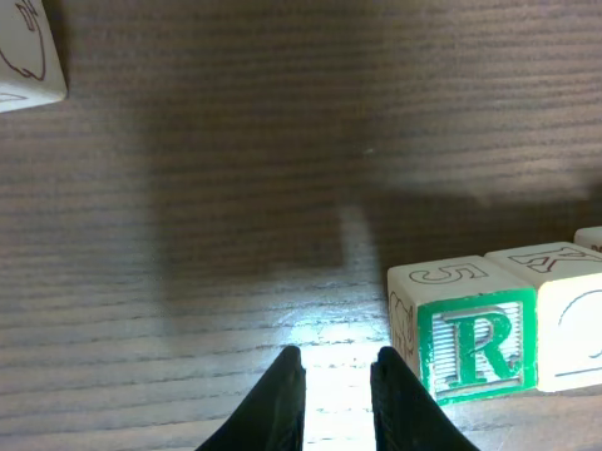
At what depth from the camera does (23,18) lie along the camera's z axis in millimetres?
97

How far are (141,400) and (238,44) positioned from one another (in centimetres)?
10.7

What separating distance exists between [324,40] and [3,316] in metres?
0.118

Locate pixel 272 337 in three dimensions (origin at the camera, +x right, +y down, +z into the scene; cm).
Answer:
(-0.8, 3.4, 12.5)

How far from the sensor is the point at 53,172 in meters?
0.115

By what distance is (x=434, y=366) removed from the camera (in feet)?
0.310

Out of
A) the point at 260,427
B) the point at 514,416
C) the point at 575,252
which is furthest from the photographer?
the point at 514,416

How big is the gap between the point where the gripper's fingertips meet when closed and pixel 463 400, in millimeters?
34

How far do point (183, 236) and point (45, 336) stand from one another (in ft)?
0.162

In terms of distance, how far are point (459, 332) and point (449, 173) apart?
0.157 feet

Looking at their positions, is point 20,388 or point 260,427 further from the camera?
point 20,388

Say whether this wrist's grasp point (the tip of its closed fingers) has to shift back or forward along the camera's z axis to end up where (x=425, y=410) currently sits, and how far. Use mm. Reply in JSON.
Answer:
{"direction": "back", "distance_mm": 30}

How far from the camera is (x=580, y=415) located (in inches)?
5.22

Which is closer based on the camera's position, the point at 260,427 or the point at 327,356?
the point at 260,427

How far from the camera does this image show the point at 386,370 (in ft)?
0.263

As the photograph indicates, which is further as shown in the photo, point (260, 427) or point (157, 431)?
point (157, 431)

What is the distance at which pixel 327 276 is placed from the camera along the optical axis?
0.122 m

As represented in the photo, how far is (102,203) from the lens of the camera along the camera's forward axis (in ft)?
0.382

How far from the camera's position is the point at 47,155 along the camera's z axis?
11.4 cm

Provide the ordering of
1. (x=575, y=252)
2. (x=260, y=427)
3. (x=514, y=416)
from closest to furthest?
(x=260, y=427) < (x=575, y=252) < (x=514, y=416)

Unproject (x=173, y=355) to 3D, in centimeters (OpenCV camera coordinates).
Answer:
(-3.8, 3.9, 12.5)

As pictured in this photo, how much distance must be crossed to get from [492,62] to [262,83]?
6.6 centimetres

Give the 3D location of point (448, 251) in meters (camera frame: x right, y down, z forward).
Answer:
(0.045, 0.008, 0.121)

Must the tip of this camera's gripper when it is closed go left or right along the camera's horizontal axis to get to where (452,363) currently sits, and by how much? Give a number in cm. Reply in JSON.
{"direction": "right", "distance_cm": 2.9}

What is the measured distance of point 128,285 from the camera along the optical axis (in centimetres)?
12.1

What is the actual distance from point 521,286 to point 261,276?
70 millimetres

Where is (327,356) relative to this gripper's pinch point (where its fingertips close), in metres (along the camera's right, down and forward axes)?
(0.001, 0.007, 0.031)
